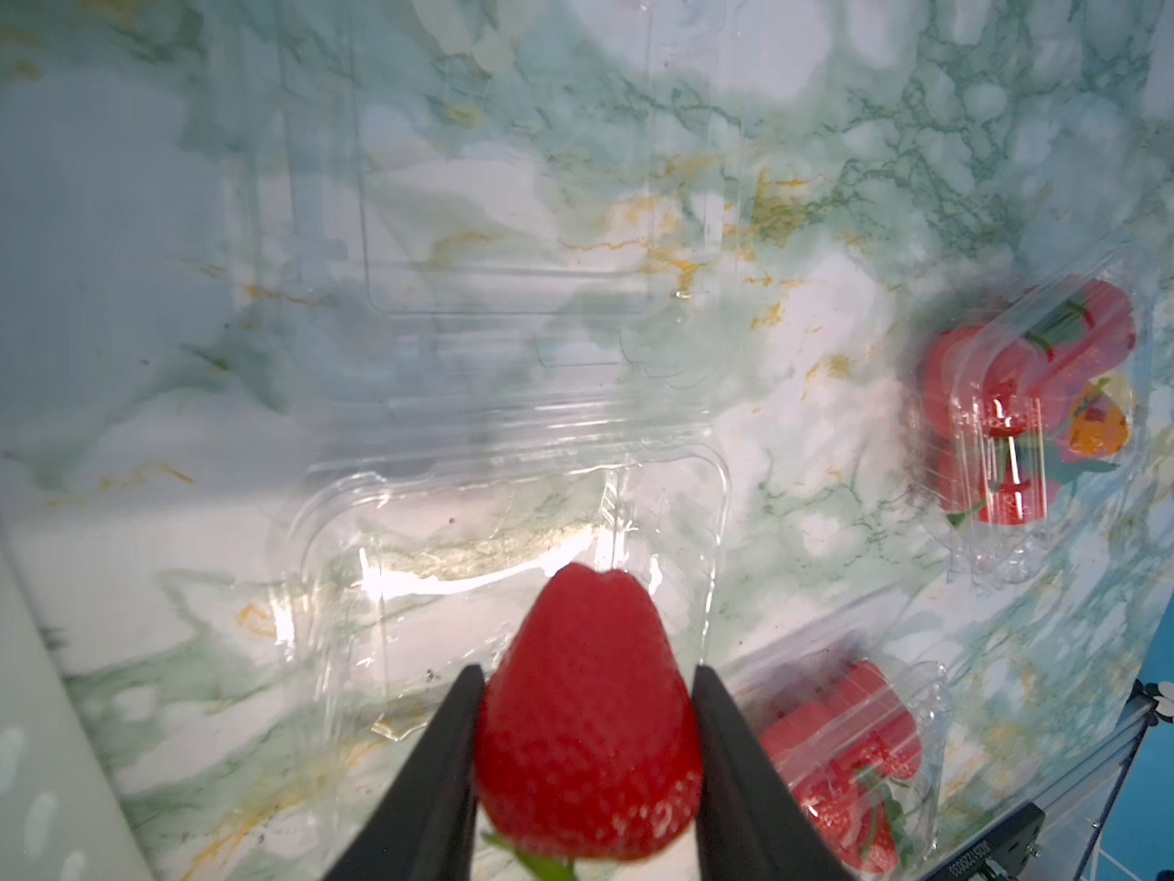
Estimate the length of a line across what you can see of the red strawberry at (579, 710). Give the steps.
Physical span ≈ 3.5 cm
Opposite edges: (482, 706), (694, 715)
Apparent span = √((694 − 482)² + (715 − 706)²) = 212 px
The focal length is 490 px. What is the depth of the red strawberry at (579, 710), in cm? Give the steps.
Distance from the camera = focal length × physical span ÷ apparent span = 490 × 3.5 ÷ 212 = 8.1 cm
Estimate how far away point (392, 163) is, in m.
0.11
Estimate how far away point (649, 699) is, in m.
0.08
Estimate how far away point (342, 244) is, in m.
0.11
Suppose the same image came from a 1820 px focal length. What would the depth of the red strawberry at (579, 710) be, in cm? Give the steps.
Distance from the camera = focal length × physical span ÷ apparent span = 1820 × 3.5 ÷ 212 = 30.0 cm
